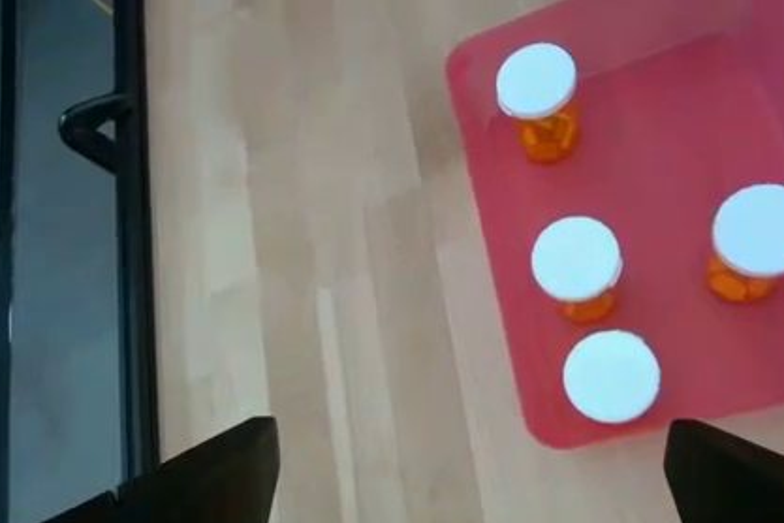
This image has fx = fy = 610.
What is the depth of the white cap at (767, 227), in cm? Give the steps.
Actual span ≈ 4.5 cm
Endpoints: (767, 185), (767, 277)
Apparent span = 277 - 185 = 92 px
Distance from the camera = focal length × actual span / apparent span = 610 × 4.5 / 92 = 29.8 cm
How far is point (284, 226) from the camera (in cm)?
46.9
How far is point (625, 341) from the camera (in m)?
0.298
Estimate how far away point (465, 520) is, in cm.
37.0
